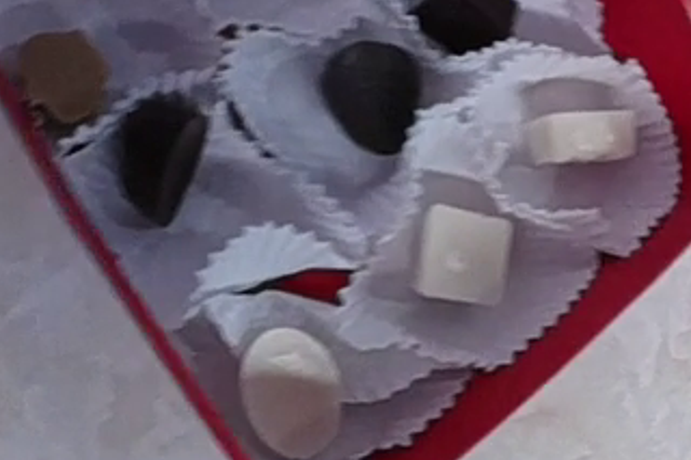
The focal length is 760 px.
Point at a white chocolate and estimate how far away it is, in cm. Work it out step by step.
Location: (463, 247)
Edge pixels: (456, 300), (470, 212)
Apparent size = √((470 − 456)² + (300 − 212)²) = 89 px
Real size ≈ 2.6 cm
Distance from the camera = focal length × real size ÷ apparent size = 760 × 2.6 ÷ 89 = 22.2 cm
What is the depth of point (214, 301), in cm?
19.9
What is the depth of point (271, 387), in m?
0.20
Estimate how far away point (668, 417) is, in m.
0.26
